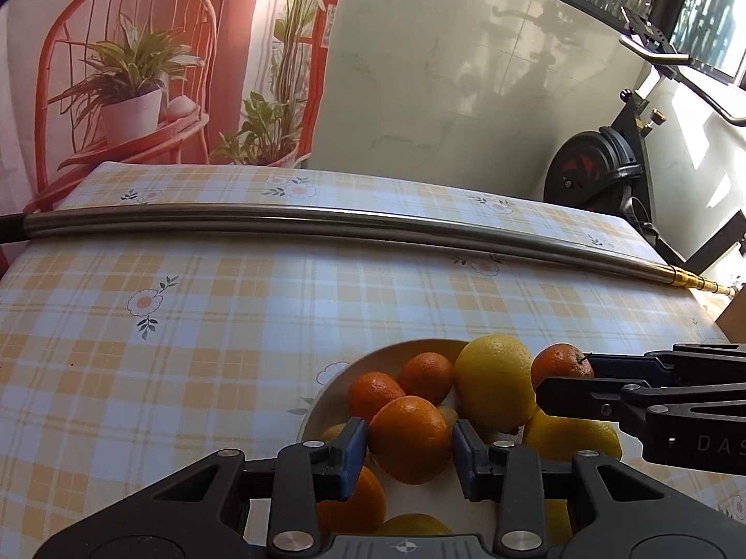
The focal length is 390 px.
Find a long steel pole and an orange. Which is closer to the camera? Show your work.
Long steel pole: at (337, 224), depth: about 35.3 cm
Orange: at (408, 439), depth: about 13.4 cm
Comparison: 13.4 < 35.3
Closer to the camera: orange
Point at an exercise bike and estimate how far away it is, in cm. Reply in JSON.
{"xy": [611, 161], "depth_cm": 108.5}
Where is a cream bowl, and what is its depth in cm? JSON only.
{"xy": [337, 384], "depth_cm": 22.1}
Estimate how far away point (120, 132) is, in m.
0.470
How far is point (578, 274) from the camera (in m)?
0.436
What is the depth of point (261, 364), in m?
0.251
